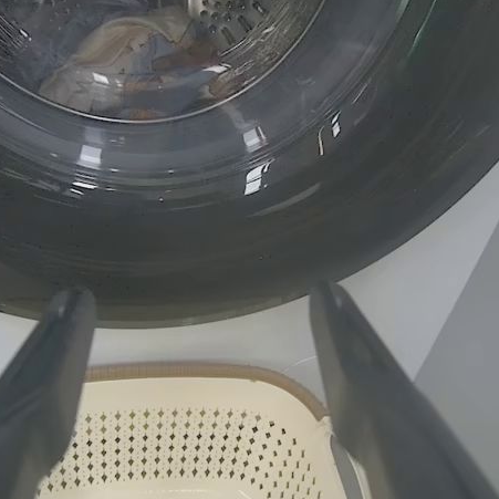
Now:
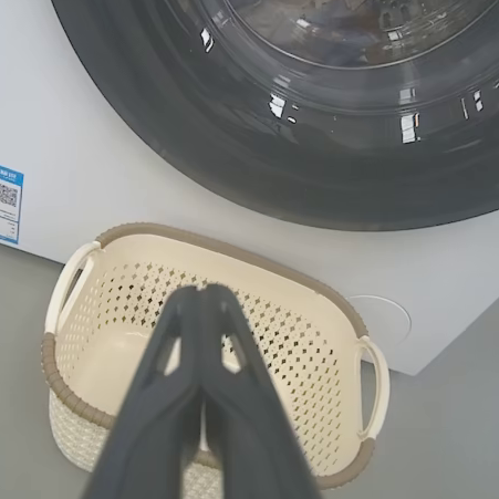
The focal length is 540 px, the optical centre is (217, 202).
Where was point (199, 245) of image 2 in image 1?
[99, 378]
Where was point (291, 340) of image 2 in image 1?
[245, 438]
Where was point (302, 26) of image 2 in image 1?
[121, 83]
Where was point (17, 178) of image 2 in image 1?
out of view
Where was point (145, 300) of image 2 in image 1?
[53, 469]
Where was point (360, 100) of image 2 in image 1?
[217, 152]
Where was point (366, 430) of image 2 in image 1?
out of view
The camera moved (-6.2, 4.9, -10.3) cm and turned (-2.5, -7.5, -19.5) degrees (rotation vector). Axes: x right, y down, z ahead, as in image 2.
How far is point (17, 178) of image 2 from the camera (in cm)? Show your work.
Same point in image 1: out of view, so can't triangulate
Estimated depth ≈ 54.8 cm
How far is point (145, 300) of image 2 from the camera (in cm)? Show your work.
Same point in image 1: (53, 469)
Lens distortion: small
Without the rotation = (53, 469) rotated by (2.5, 7.5, 19.5) degrees = (58, 377)
Shift in x = 58 - 145 = -87 px
Pixels from centre = 58 - 217 = -159 px
Depth = (focal length × move right - pixels from centre × move ahead) / shift = (540 × (-6.2) - (-159) × (-10.3)) / (-87) = (-3348 - 1637.7) / (-87) = -4985.7 / (-87) = 57.3 cm
